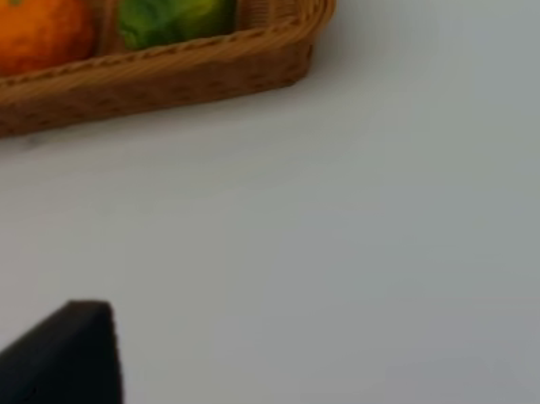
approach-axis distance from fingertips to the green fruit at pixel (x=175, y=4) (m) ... 0.419
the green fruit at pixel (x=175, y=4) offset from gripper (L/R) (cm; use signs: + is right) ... -13.7
